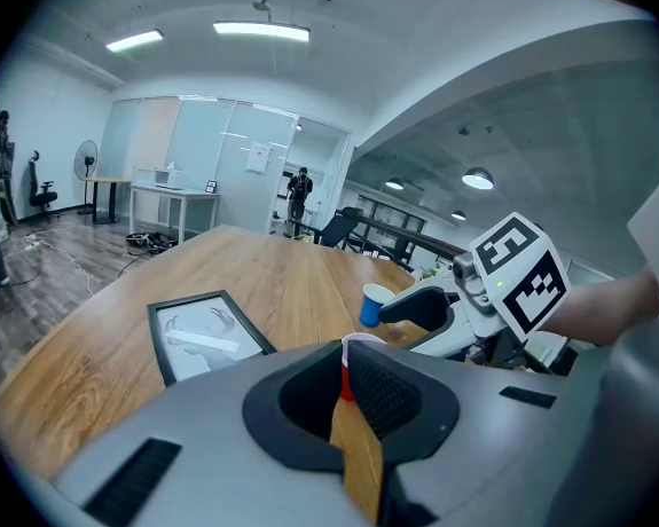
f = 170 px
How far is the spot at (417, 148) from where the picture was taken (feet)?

About 11.5 ft.

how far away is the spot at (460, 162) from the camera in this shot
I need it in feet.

About 10.4 ft.

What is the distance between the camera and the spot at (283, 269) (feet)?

About 1.8 ft.

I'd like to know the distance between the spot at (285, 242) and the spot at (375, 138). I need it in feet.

About 7.7 ft.

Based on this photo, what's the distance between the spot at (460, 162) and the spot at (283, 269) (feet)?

About 16.1 ft.

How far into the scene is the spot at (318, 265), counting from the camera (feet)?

About 2.1 ft.

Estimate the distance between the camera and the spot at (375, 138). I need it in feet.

About 7.0 ft.

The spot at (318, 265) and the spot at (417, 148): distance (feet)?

About 15.1 ft.

